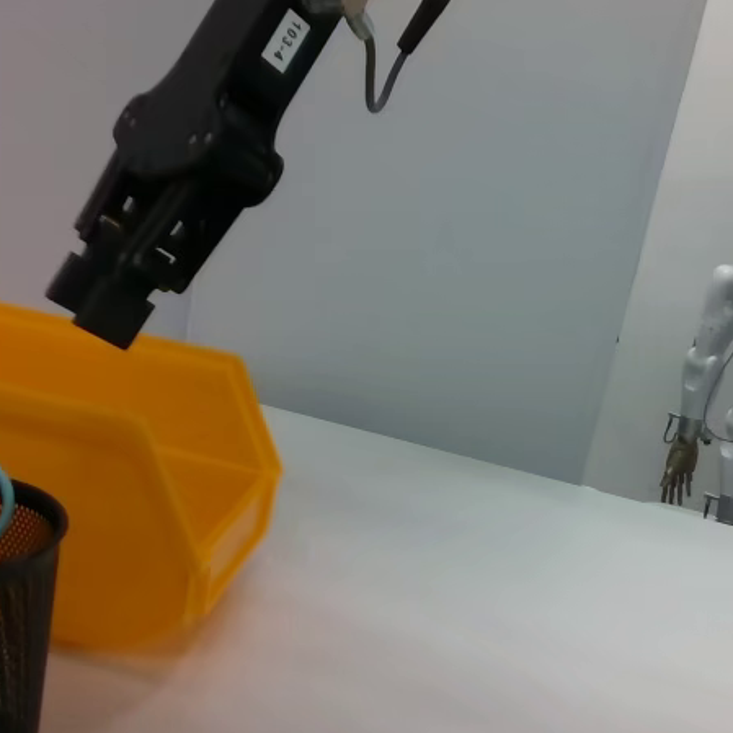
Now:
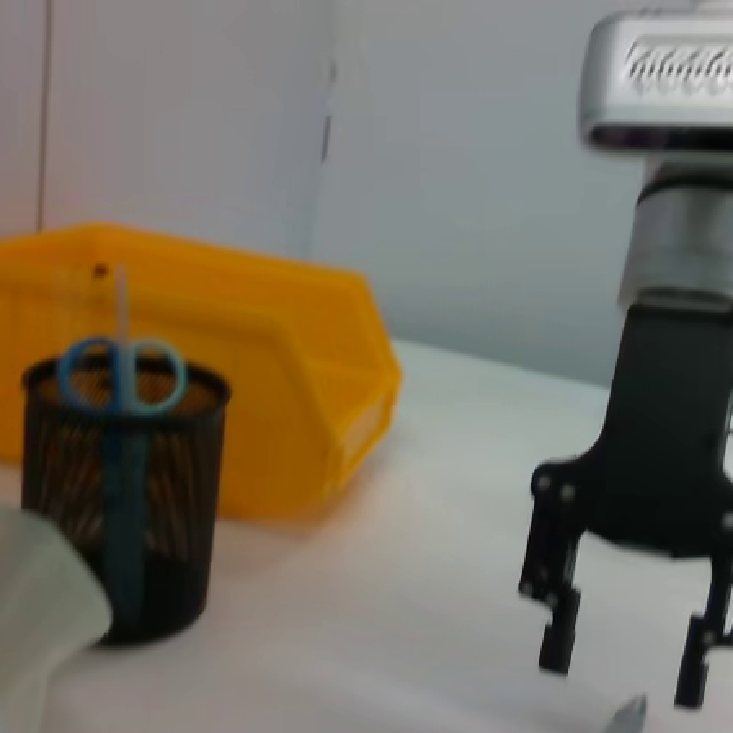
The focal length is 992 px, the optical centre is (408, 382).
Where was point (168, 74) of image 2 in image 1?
[24, 122]
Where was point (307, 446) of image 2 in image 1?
[167, 570]
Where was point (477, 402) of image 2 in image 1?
[366, 485]
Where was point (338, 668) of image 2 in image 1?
out of view
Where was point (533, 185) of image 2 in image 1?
[428, 248]
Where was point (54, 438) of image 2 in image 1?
out of view
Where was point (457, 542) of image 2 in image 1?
[341, 672]
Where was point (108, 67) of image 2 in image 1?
out of view
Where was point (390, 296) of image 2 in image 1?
[276, 359]
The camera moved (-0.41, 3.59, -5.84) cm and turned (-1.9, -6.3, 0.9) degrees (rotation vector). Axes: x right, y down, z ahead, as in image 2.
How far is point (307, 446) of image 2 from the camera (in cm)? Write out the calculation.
Match in image 1: (167, 570)
Lens distortion: small
Corrected for the turn = (167, 570) rotated by (1.9, 6.3, -0.9) degrees = (284, 536)
Shift in y = 536 − 446 = 90 px
Pixels from centre = 536 − 382 = 154 px
Depth = (focal length × move down − pixels from centre × move ahead) / shift = (992 × 3.59 − 154 × (-5.84)) / 90 = (3561.28 − (-899.36)) / 90 = 4460.64 / 90 = 49.6 cm
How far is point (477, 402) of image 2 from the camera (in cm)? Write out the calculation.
Match in image 1: (366, 485)
Lens distortion: small
Corrected for the turn = (366, 485) rotated by (1.9, 6.3, -0.9) degrees = (477, 452)
Shift in y = 452 − 402 = 50 px
Pixels from centre = 452 − 382 = 70 px
Depth = (focal length × move down − pixels from centre × move ahead) / shift = (992 × 3.59 − 70 × (-5.84)) / 50 = (3561.28 − (-408.8)) / 50 = 3970.08 / 50 = 79.4 cm
